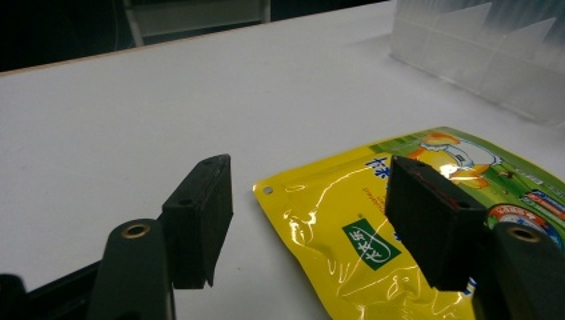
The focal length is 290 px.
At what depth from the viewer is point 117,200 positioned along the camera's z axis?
0.233 meters

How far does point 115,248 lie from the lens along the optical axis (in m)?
0.061

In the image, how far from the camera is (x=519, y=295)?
5.3 cm

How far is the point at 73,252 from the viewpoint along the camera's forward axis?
18.0 cm

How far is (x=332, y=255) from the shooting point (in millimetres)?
185

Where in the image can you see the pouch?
[373,234]

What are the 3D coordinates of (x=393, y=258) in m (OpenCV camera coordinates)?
(0.069, 0.061, 0.180)

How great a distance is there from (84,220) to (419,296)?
0.731 feet

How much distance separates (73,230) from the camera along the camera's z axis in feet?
0.631

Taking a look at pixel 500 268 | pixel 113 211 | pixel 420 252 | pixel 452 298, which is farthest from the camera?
pixel 113 211

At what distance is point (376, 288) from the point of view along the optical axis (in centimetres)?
16.8

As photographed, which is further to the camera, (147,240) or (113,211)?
(113,211)

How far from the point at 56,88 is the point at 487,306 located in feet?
1.404

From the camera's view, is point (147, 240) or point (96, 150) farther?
point (96, 150)

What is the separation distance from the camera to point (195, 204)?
2.84 inches

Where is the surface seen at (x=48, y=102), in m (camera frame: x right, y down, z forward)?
(-0.251, -0.062, 0.307)
